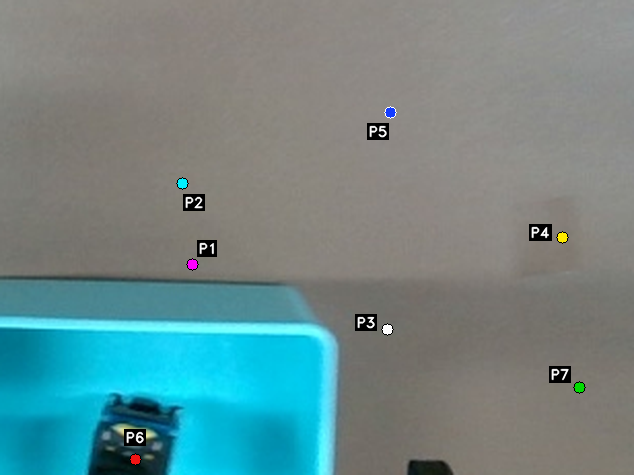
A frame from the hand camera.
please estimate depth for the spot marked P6 Approximately 10.5 inches.
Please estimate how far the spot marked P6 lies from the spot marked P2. 4.0 inches or so.
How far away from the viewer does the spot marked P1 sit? Maybe 12.1 inches.
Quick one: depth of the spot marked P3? Around 12.5 inches.
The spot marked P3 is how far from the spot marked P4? Roughly 3.0 inches.
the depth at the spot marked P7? Around 13.0 inches.
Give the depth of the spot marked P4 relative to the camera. Maybe 12.4 inches.
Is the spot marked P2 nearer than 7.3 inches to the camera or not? Nope
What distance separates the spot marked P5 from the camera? The depth is 11.8 inches.
